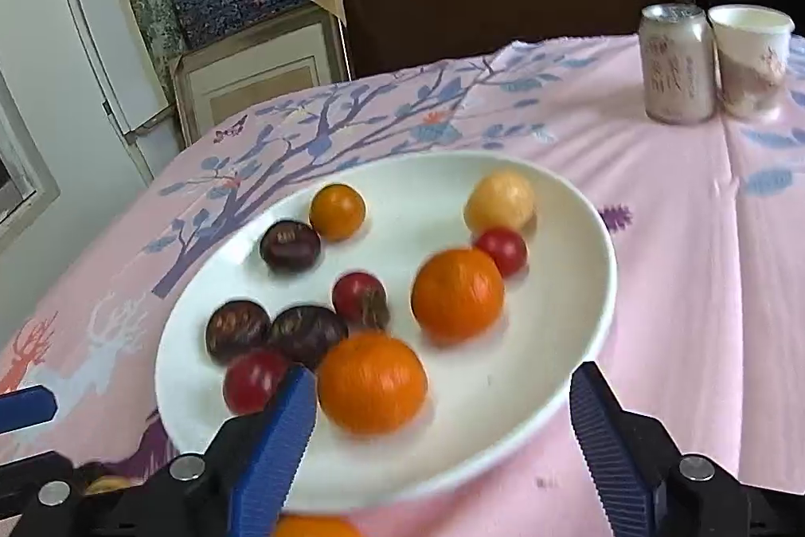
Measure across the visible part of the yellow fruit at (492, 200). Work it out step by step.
Real size ≈ 3.8 cm
Edges: (466, 202), (534, 198)
Size in the image = √((534 - 466)² + (202 - 198)²) = 68 px
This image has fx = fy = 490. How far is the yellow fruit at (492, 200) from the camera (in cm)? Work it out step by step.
Depth = focal length × real size / size in the image = 490 × 3.8 / 68 = 27.4 cm
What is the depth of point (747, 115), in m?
0.338
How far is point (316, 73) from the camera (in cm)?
122.3
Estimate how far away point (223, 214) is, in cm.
44.8
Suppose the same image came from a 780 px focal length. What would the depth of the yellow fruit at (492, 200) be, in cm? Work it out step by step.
Depth = focal length × real size / size in the image = 780 × 3.8 / 68 = 43.6 cm
